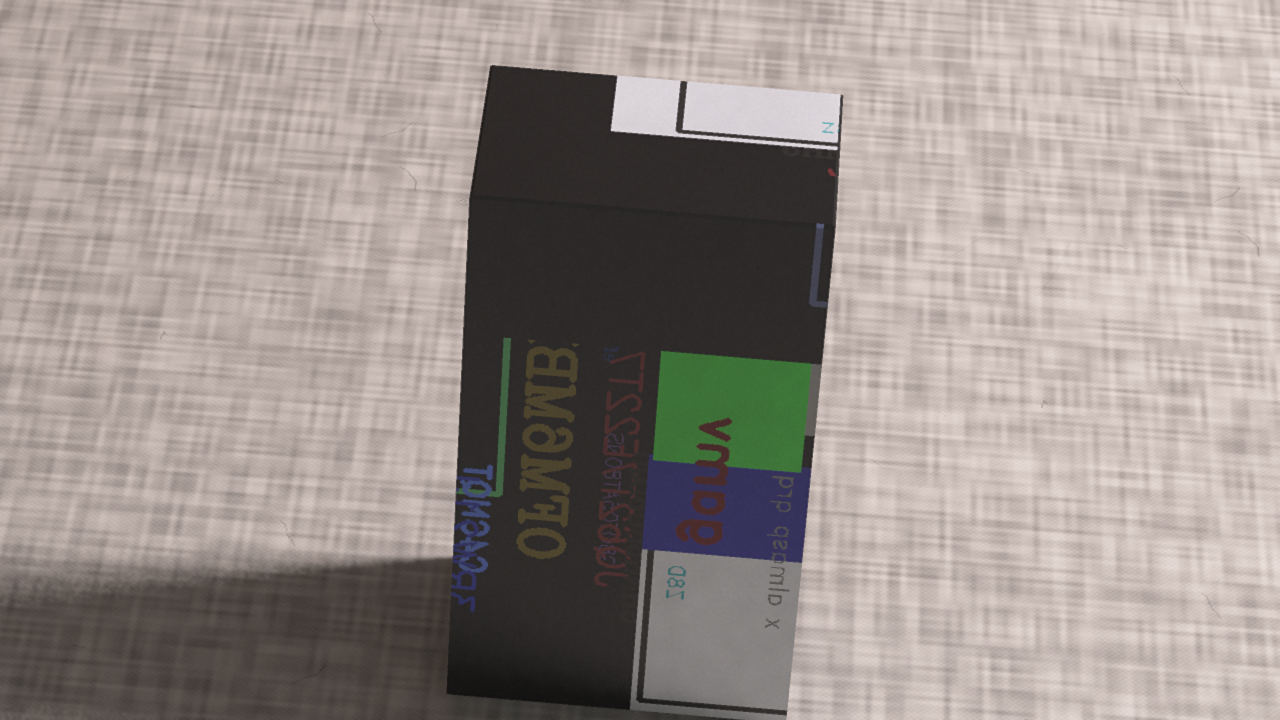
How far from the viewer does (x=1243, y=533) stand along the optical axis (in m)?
1.426

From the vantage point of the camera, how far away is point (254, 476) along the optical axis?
1.421m

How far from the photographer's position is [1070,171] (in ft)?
5.126

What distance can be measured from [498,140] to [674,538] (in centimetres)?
11.8

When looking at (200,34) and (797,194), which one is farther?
(200,34)

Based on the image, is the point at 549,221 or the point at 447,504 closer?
the point at 549,221

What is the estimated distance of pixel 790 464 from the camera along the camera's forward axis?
1296mm

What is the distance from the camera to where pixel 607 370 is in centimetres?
128.2

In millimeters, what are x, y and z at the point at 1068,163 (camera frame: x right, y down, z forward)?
(132, -61, 1566)

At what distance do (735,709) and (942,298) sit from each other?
0.204m

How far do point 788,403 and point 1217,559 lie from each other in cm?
18.6

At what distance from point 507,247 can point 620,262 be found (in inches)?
1.12

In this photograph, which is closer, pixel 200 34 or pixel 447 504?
pixel 447 504

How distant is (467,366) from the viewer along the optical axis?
128.4cm

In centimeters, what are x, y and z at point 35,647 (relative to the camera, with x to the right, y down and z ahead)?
(-16.2, 7.7, 135.8)

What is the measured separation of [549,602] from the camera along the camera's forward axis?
1329 mm

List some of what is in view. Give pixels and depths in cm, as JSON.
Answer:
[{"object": "box", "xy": [639, 390], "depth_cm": 128.5}]

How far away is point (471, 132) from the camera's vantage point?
5.119 feet
